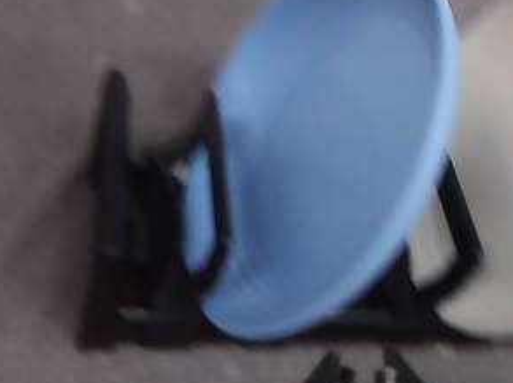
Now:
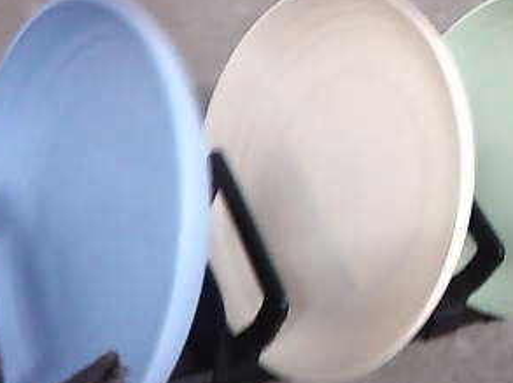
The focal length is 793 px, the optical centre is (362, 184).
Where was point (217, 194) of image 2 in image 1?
hidden
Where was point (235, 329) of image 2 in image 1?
[417, 282]
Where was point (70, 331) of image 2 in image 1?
[278, 246]
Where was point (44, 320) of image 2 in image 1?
[256, 230]
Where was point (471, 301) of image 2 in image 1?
out of view
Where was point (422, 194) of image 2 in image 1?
out of view
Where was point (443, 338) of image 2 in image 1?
out of view
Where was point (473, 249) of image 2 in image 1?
out of view
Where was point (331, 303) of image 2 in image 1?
out of view
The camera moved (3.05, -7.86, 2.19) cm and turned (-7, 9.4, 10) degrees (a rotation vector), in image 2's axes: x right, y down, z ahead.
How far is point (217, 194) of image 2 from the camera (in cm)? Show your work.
Same point in image 1: hidden, so can't triangulate
Estimated depth ~ 45.4 cm
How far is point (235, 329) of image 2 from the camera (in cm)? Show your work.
Same point in image 1: (417, 282)
Lens distortion: small
With the camera's turn undone = (417, 282) rotated by (7, -9.4, -10) degrees = (295, 185)
Shift in y = 185 - 329 = -144 px
Pixels from centre = 185 - 184 = 1 px
Depth = (focal length * move down - pixels from centre * move ahead) / shift = (793 * (-7.86) - 1 * 2.19) / (-144) = (-6232.98 - 2.19) / (-144) = -6235.17 / (-144) = 43.3 cm
